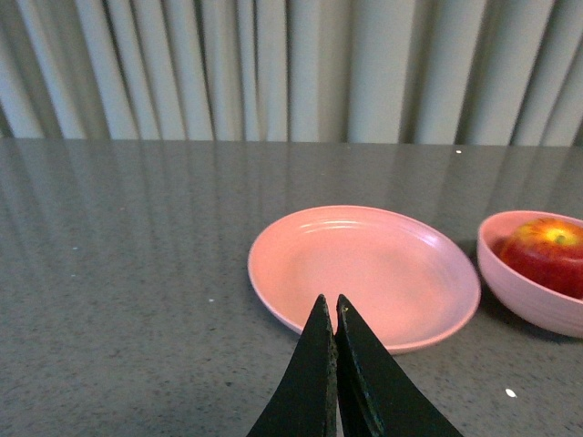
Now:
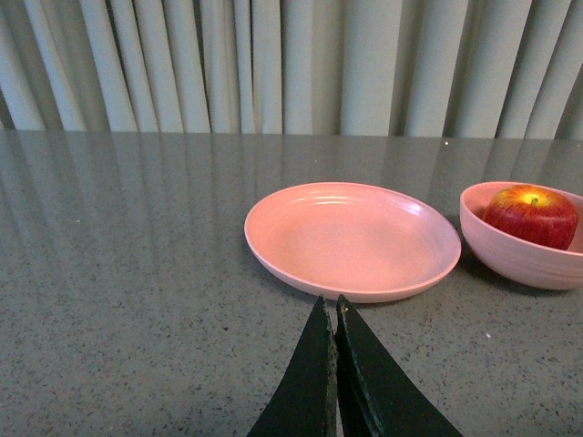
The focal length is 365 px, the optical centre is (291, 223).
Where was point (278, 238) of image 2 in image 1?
[284, 272]
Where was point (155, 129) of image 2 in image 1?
[156, 137]
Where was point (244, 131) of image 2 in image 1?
[248, 139]
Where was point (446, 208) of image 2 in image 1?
[460, 231]
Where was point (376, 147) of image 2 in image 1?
[385, 156]
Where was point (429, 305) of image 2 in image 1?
[445, 354]
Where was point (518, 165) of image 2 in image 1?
[533, 177]
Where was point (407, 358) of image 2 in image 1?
hidden
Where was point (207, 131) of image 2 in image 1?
[210, 139]
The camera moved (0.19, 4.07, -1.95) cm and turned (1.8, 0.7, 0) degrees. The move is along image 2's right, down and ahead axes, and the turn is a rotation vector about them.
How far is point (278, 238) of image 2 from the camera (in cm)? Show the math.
Same point in image 1: (284, 272)
Lens distortion: small
Corrected for the turn = (284, 272) rotated by (-1.8, -0.7, 0) degrees = (279, 284)
Parallax in y = 284 − 238 = 46 px
Pixels from centre = 284 − 223 = 61 px
Depth = (focal length × move down − pixels from centre × move ahead) / parallax = (365 × 4.07 − 61 × (-1.95)) / 46 = (1485.55 − (-118.95)) / 46 = 1604.5 / 46 = 34.9 cm
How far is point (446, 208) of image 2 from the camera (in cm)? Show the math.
Same point in image 1: (460, 231)
Lens distortion: small
Corrected for the turn = (460, 231) rotated by (-1.8, -0.7, 0) degrees = (455, 242)
Parallax in y = 242 − 208 = 34 px
Pixels from centre = 242 − 223 = 19 px
Depth = (focal length × move down − pixels from centre × move ahead) / parallax = (365 × 4.07 − 19 × (-1.95)) / 34 = (1485.55 − (-37.05)) / 34 = 1522.6 / 34 = 44.8 cm
